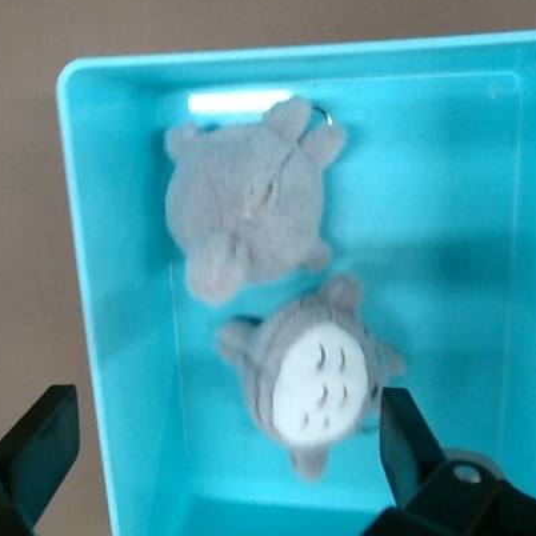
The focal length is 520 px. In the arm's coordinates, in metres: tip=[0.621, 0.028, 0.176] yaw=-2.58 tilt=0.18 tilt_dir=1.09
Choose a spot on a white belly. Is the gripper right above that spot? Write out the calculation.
White belly: at (319, 375)
Spot straight below the gripper: (287, 268)
Gap right in the picture ≈ 0.024 m
Gap up in the picture ≈ -0.041 m
Picture right, in the arm's axes = (cos(yaw), sin(yaw)) = (cos(-2.58), sin(-2.58)) = (-0.846, -0.533)
Picture up, in the arm's axes = (-sin(yaw), cos(yaw)) = (0.533, -0.846)
Move = gap right * picture right + gap up * picture up = 0.024 * (-0.846, -0.533) + (-0.041) * (0.533, -0.846) = (-0.042, 0.022) m
New position = tip + move = (0.621, 0.028) + (-0.042, 0.022) = (0.579, 0.050) m
Distance to move = sqrt((-0.042)^2 + 0.022^2) = 0.047 m
Lined up (within 0.02 m)? 0.047 >= 0.02, so no
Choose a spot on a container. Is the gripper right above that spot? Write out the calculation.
Container: at (470, 230)
Spot straight below the gripper: (287, 268)
Gap right in the picture ≈ 0.113 m
Gap up in the picture ≈ 0.027 m
Picture right, in the arm's axes = (cos(yaw), sin(yaw)) = (cos(-2.58), sin(-2.58)) = (-0.846, -0.533)
Picture up, in the arm's axes = (-sin(yaw), cos(yaw)) = (0.533, -0.846)
Move = gap right * picture right + gap up * picture up = 0.113 * (-0.846, -0.533) + 0.027 * (0.533, -0.846) = (-0.081, -0.083) m
New position = tip + move = (0.621, 0.028) + (-0.081, -0.083) = (0.540, -0.055) m
Distance to move = sqrt((-0.081)^2 + (-0.083)^2) = 0.116 m
Lined up (within 0.02 m)? 0.116 >= 0.02, so no
